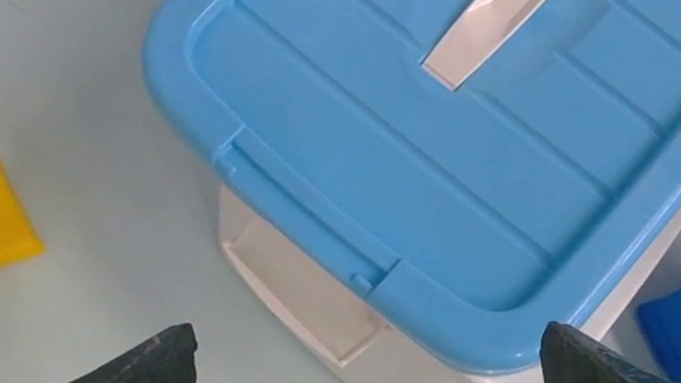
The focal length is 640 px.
In which lateral direction, left or right, does the blue lid at (x=484, y=209) sit relative to the gripper? right
Checking: how far is the blue lid at (x=484, y=209) from my camera right now (centimeters)? 27
